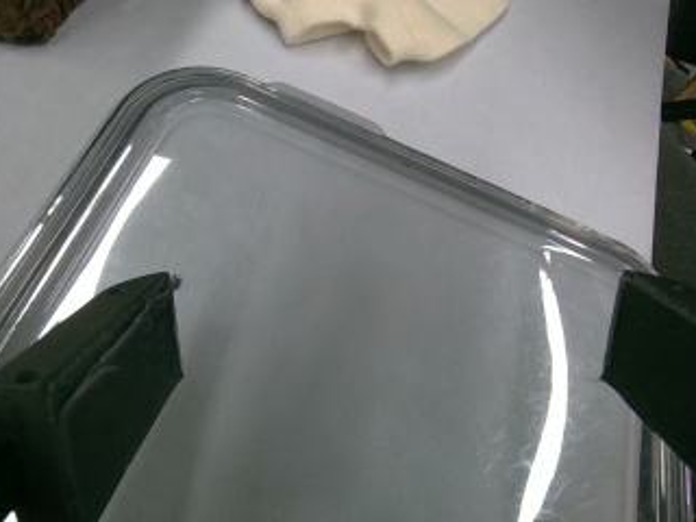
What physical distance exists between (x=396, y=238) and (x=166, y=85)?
0.09 metres

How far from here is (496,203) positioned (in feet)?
0.56

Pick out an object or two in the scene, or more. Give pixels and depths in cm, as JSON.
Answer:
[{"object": "tray", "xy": [212, 92], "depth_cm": 15.4}]

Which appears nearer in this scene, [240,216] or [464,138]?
[240,216]

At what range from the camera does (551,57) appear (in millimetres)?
214

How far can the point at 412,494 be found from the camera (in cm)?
12.7

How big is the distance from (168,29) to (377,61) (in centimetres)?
7.6

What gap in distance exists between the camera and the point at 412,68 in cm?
18.7

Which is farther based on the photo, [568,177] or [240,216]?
[568,177]

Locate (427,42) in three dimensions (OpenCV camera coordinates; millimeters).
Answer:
(33, -90, 193)

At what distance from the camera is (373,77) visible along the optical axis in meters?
0.18

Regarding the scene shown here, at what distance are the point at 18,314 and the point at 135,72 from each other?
82 mm

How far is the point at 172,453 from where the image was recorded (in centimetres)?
11.4

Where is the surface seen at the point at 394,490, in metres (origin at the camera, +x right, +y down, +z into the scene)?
(0.013, 0.062, 0.126)

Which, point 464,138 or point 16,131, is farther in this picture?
point 464,138

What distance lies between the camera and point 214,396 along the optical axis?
121 mm

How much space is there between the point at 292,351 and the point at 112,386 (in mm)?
67

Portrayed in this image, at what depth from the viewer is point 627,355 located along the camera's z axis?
0.08 m
